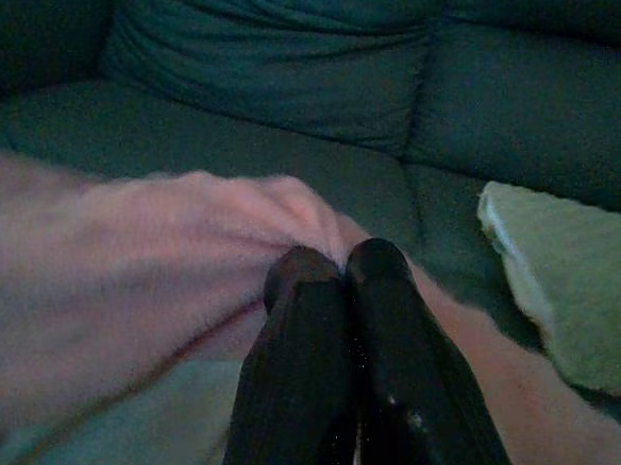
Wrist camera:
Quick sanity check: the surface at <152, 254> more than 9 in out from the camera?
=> No.
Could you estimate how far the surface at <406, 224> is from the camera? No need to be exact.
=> It's 20 in away.
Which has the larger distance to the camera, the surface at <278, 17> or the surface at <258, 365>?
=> The surface at <278, 17> sits farther back.
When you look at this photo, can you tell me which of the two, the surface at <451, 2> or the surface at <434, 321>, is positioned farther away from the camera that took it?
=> The surface at <451, 2> is more distant.
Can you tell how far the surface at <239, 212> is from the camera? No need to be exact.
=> Estimated at 4 in.
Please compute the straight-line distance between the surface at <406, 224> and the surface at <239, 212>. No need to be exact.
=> Looks like 17 in.
